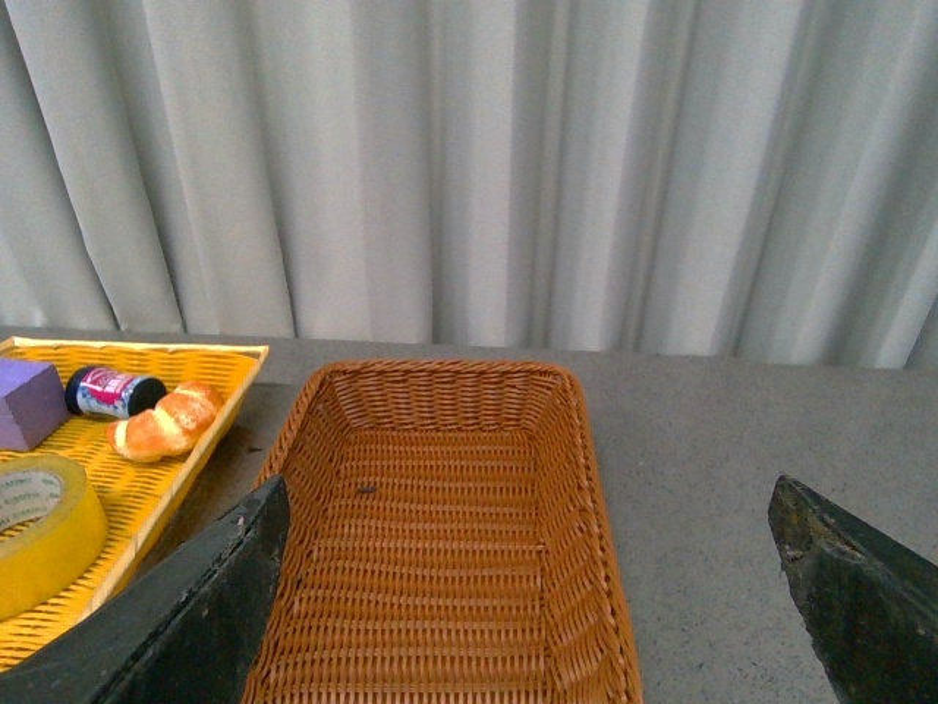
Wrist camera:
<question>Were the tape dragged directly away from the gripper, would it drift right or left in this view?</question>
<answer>left</answer>
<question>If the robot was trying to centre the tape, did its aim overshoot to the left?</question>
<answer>no</answer>
